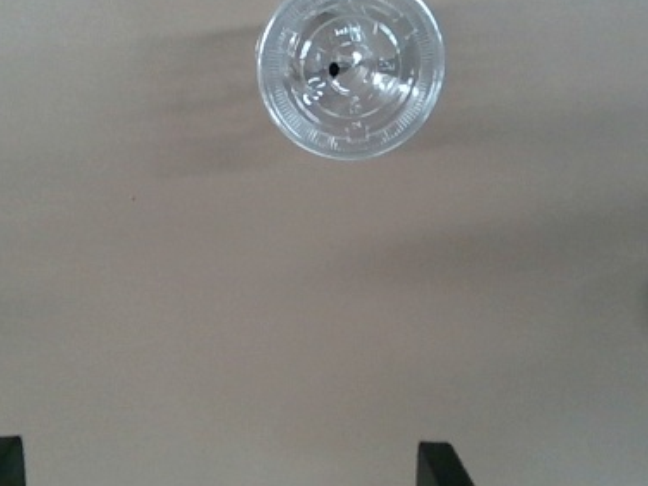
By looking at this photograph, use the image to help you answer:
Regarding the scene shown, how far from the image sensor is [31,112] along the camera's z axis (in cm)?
47.5

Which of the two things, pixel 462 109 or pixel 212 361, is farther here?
pixel 212 361

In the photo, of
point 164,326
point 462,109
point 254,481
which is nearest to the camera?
point 462,109

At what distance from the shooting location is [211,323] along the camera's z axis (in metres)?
0.541

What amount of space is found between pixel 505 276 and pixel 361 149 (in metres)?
0.234

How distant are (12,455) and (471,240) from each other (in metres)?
0.439

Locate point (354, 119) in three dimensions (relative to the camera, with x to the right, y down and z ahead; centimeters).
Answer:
(1.6, -6.7, 36.3)

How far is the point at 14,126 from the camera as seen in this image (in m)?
0.477

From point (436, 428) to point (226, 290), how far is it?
221mm

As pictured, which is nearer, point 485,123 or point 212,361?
point 485,123

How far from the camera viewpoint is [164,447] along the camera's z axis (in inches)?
22.59

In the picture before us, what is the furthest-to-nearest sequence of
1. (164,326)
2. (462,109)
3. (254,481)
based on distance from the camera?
(254,481), (164,326), (462,109)

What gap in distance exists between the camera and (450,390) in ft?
1.899

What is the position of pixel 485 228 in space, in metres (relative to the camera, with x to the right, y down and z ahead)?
(0.125, -0.012, 0.535)

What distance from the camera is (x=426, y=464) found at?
0.143 metres

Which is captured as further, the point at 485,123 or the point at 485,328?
the point at 485,328

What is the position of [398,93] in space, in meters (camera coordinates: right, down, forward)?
(0.040, -0.081, 0.361)

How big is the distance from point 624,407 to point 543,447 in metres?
0.077

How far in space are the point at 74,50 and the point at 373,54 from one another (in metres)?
0.237

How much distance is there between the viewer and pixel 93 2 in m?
0.455

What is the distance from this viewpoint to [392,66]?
357mm

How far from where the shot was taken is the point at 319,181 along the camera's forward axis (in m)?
0.511

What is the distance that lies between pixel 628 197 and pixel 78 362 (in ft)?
1.510
